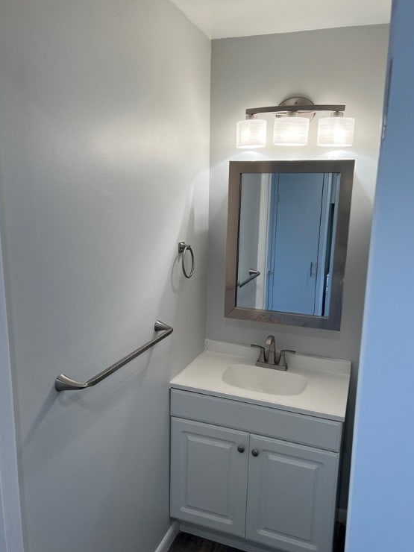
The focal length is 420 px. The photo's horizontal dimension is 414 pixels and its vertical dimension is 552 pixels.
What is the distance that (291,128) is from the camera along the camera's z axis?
1.93m

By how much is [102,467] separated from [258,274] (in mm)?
1182

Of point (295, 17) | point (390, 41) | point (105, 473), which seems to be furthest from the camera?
point (295, 17)

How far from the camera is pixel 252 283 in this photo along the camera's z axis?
7.19 ft

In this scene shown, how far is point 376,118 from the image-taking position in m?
1.89

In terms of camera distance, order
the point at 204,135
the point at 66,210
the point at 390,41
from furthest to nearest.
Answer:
1. the point at 204,135
2. the point at 66,210
3. the point at 390,41

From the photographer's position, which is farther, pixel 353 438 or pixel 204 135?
pixel 204 135

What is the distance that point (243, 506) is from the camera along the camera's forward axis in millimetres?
1906

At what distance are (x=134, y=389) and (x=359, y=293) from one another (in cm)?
117

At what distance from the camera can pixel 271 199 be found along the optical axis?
82.1 inches

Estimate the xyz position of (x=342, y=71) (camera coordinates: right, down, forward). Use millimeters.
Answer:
(615, -932, 1906)

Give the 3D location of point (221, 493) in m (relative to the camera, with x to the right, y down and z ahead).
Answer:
(0.07, 1.01, 1.94)

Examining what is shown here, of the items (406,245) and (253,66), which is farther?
(253,66)

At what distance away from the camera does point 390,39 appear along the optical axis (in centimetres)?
53

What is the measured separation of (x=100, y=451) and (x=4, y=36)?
3.99 ft

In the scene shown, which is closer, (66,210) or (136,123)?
(66,210)

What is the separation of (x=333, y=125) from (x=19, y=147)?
1399 millimetres

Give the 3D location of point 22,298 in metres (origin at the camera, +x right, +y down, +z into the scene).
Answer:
(-0.45, 0.05, 1.02)

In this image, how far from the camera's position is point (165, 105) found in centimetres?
166

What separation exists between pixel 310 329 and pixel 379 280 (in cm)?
163

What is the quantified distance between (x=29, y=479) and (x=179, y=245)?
110 centimetres

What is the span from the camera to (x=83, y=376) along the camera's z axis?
1.28 metres

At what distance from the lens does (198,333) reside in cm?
224
